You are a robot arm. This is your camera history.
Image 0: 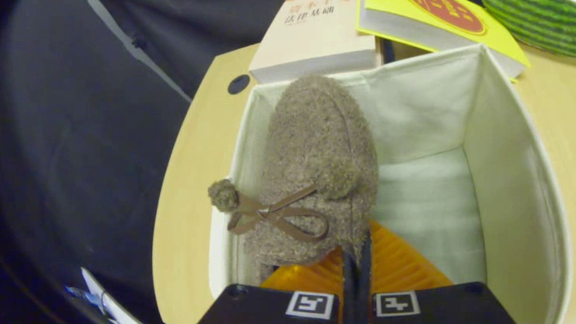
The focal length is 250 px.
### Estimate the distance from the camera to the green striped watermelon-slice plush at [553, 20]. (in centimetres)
14.5 cm

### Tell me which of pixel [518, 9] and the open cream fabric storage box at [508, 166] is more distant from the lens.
pixel [518, 9]

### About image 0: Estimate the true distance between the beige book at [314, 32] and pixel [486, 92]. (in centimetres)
23.4 cm

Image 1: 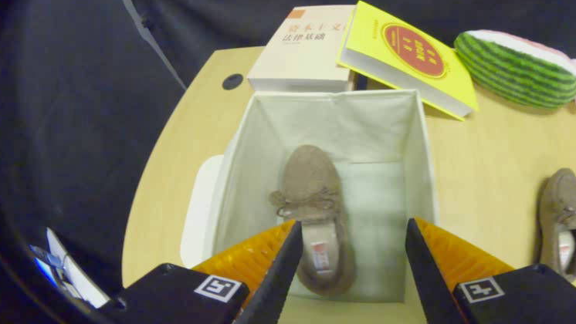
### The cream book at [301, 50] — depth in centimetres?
38.8 cm

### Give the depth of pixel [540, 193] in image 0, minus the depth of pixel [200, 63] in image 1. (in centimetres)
-71.0 cm

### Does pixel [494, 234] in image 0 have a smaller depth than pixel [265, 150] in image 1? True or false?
true

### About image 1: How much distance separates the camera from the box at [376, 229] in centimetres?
32.7 cm

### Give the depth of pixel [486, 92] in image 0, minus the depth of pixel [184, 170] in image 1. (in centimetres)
-34.9 cm

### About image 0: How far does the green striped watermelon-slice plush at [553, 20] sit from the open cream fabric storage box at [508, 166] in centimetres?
31.7 cm

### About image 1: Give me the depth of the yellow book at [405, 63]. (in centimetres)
32.1 cm

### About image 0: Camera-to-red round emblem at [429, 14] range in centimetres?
21.3 cm

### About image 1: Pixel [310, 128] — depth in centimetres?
31.6 cm

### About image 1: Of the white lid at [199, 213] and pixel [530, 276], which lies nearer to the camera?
pixel [530, 276]

